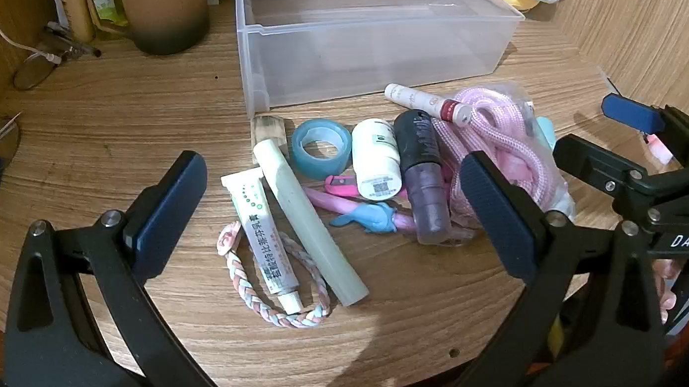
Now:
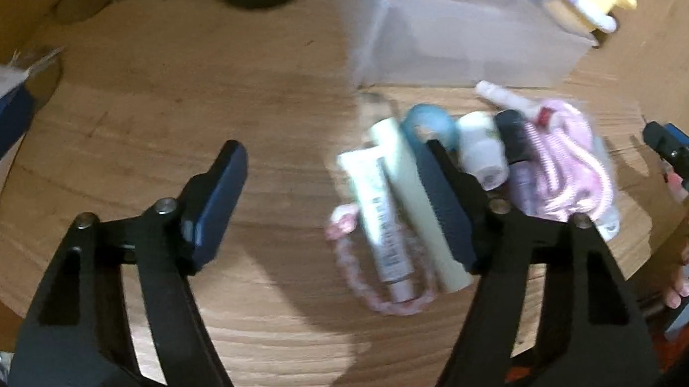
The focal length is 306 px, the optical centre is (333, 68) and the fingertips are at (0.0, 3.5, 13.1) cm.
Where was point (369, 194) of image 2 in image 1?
[247, 213]
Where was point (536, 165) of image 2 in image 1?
[452, 163]
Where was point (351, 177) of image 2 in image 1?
[233, 198]
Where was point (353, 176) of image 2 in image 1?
[233, 197]
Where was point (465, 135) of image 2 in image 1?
[355, 144]
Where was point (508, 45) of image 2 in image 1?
[423, 43]
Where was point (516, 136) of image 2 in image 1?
[418, 137]
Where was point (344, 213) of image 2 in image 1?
[226, 231]
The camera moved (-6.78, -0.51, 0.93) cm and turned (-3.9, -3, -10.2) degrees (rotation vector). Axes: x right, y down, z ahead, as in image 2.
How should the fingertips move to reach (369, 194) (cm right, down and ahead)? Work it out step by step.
In image 1: (247, 213)
Lens distortion: too large to triangulate
Depth ≈ 14.7 cm
Right of the camera ≈ 1.8 cm
Down from the camera ≈ 6.5 cm
Offset = (right, down, depth) − fingertips = (1.8, 6.5, 14.7) − (0.0, 3.5, 13.1) = (1.8, 3.0, 1.6) cm
Would the fingertips close on that exact spot? no
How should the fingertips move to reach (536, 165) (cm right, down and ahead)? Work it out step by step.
In image 1: (452, 163)
Lens distortion: too large to triangulate
Depth ≈ 16.0 cm
Right of the camera ≈ 13.2 cm
Down from the camera ≈ 6.3 cm
Offset = (right, down, depth) − fingertips = (13.2, 6.3, 16.0) − (0.0, 3.5, 13.1) = (13.2, 2.8, 2.9) cm
Would the fingertips close on that exact spot? no
